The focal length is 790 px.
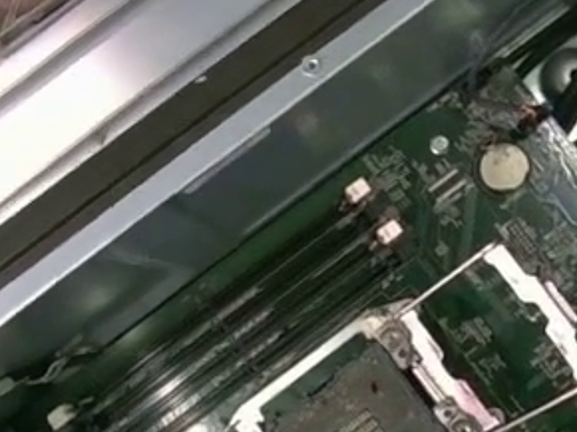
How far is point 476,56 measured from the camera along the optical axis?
0.308 meters

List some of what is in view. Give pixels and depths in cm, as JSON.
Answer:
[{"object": "cpu cover", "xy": [526, 319], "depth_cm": 31.4}, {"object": "thin locking lever", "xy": [550, 405], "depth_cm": 30.7}]

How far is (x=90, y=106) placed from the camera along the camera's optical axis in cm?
37.2

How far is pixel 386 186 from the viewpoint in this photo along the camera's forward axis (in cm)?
32.7

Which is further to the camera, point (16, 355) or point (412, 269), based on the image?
point (412, 269)

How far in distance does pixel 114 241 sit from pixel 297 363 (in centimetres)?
15.1

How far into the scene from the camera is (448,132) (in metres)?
0.327

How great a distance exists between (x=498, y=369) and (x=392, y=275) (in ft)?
0.188

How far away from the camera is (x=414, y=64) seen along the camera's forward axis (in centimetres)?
25.4

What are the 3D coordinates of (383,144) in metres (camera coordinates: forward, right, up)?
(0.330, 0.040, 0.030)

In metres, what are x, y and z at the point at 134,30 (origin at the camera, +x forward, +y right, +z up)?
(0.374, -0.070, 0.084)

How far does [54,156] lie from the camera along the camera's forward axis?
37.1 centimetres

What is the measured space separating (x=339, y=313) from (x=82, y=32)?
0.177 m

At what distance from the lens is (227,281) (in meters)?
0.328

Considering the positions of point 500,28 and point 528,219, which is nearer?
point 500,28

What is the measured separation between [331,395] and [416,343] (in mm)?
40

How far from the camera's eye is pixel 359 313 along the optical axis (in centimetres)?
32.0

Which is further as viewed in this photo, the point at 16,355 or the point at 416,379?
the point at 416,379
